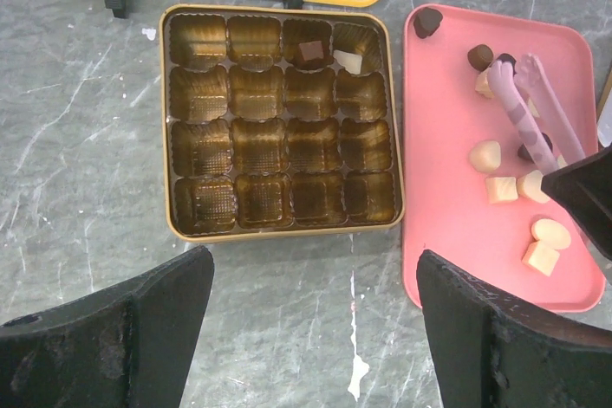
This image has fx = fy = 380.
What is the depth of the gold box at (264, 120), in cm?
29.5
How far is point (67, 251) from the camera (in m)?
0.299
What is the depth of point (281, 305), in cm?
32.8
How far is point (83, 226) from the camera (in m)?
0.304
